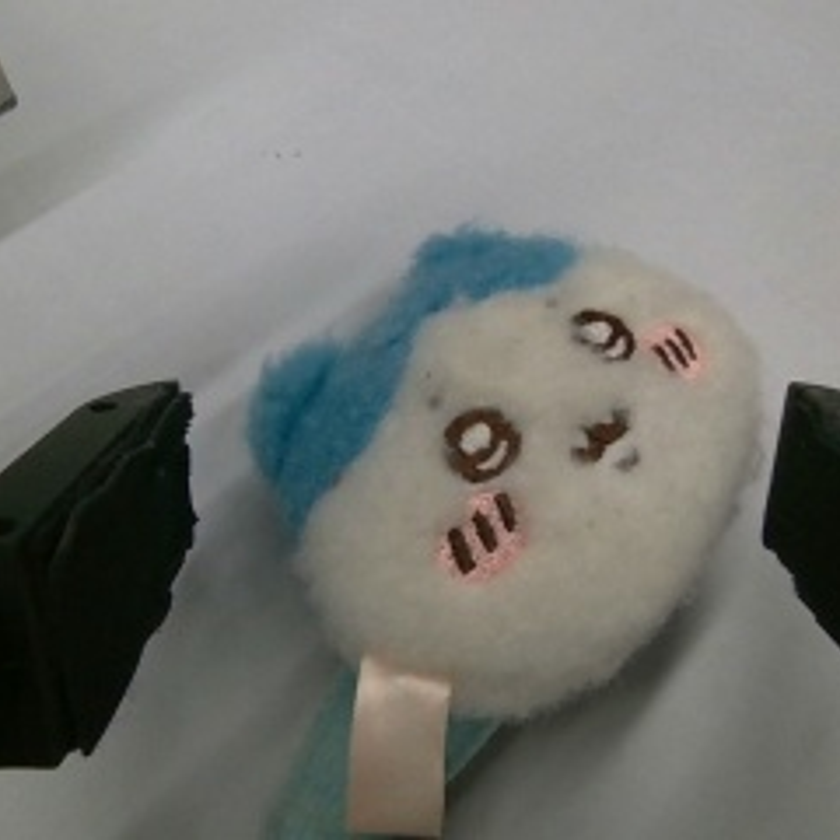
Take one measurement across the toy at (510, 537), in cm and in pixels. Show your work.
Actual size ≈ 6.1 cm
Endpoints: (492, 234), (522, 716)
Size in the image = √((522 - 492)² + (716 - 234)²) = 483 px
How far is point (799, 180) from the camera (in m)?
0.15
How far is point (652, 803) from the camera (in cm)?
10.0
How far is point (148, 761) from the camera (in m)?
0.10
